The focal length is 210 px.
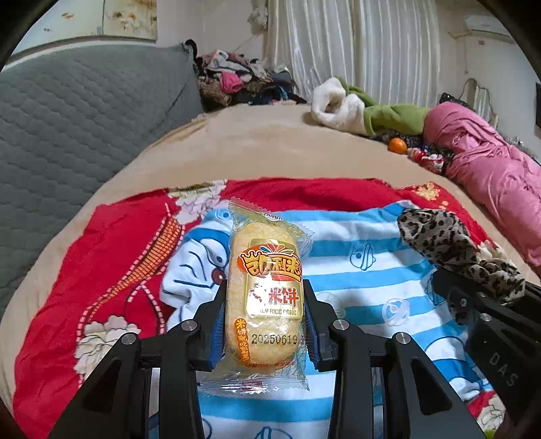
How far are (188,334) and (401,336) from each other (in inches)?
3.32

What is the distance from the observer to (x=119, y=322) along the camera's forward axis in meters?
0.172

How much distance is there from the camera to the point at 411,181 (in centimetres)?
42.2

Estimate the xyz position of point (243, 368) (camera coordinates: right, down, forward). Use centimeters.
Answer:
(-1.0, 6.0, 7.7)

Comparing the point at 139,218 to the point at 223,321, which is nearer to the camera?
the point at 223,321

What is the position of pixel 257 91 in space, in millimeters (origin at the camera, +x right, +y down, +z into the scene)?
(-76, -1065, 1335)

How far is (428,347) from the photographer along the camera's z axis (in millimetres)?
145

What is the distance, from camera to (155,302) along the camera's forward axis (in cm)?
20.0

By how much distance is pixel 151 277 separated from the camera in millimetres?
220

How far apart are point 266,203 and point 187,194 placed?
15.4 cm

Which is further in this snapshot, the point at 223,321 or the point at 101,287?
the point at 101,287

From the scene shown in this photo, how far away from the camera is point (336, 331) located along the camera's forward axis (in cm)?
7.3

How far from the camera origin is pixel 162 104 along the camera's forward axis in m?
0.811

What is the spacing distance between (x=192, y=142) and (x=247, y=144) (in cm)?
21.4

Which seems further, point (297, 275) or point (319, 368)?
point (297, 275)

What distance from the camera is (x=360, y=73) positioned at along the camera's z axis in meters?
1.649

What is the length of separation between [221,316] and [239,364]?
0.023m

